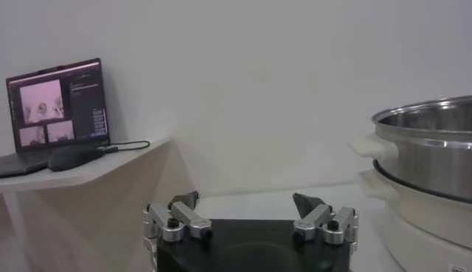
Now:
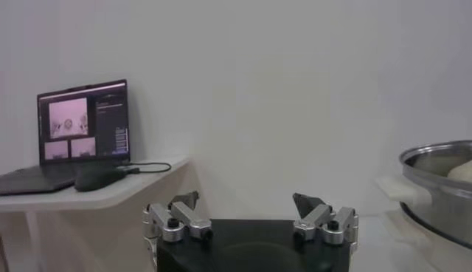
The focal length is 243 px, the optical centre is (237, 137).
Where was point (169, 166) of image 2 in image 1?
[148, 143]
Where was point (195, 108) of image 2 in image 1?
[173, 85]
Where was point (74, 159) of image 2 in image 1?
[52, 143]
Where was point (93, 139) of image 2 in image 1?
[70, 122]
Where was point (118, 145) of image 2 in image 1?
[96, 127]
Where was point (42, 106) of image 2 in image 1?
[12, 90]
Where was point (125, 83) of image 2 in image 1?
[98, 62]
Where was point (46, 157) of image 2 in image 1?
[23, 144]
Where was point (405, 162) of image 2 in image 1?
[379, 121]
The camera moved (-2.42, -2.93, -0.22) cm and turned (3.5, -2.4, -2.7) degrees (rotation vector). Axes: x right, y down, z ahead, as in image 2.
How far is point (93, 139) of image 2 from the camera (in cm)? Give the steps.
Match in image 1: (70, 122)
Lens distortion: small
Corrected for the turn = (70, 122) rotated by (-3.5, 2.4, 2.7) degrees = (86, 130)
Parallax in y = 130 - 139 = -9 px, too small to triangulate
Depth by eye ≈ 77.7 cm
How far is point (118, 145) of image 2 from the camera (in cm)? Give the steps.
Match in image 1: (96, 127)
Lens distortion: small
Corrected for the turn = (96, 127) rotated by (-3.5, 2.4, 2.7) degrees = (110, 136)
Parallax in y = 136 - 145 = -9 px, too small to triangulate
Depth by eye ≈ 75.4 cm
